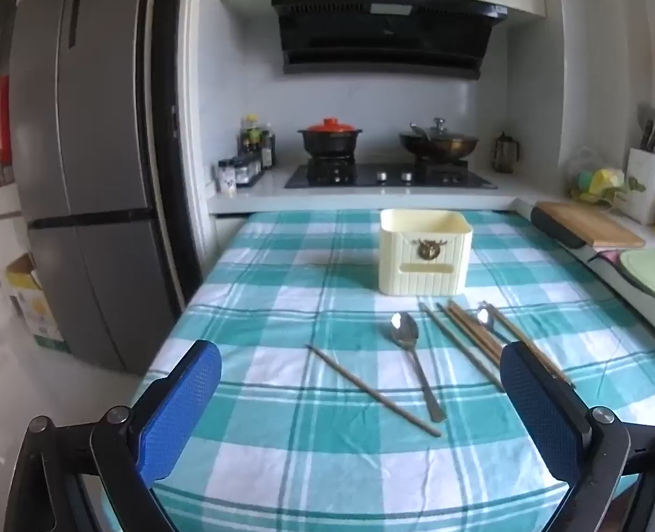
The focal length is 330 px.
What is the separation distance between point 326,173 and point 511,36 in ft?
3.781

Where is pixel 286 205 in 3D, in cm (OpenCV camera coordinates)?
(-13.2, -19.1, 103.5)

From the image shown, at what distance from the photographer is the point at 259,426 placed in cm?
35.6

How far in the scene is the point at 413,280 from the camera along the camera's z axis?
58.1 cm

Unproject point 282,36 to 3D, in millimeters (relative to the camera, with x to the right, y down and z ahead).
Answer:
(-210, -934, 1117)

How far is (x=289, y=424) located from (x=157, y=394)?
31.8 cm

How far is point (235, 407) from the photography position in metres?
0.380

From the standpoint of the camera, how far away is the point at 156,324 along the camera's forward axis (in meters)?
1.199

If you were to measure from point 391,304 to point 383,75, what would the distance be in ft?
3.999

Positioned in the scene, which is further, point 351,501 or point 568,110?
point 568,110

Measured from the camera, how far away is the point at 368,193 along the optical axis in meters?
1.020

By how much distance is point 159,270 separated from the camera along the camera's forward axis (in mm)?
1086

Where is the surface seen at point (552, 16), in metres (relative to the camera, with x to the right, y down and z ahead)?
(0.849, -0.967, 0.780)

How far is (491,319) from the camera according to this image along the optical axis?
1.649 feet

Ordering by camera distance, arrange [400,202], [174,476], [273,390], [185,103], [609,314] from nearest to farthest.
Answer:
[174,476] → [273,390] → [609,314] → [185,103] → [400,202]

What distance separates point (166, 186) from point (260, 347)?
715mm

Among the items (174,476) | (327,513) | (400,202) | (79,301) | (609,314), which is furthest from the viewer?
(79,301)

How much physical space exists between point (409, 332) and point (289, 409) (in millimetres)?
214

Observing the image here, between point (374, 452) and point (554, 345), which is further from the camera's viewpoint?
point (554, 345)

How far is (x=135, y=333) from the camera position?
123.7 centimetres

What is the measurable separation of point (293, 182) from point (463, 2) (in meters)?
0.956

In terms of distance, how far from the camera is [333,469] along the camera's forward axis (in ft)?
0.986

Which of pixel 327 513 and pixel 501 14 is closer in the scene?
pixel 327 513
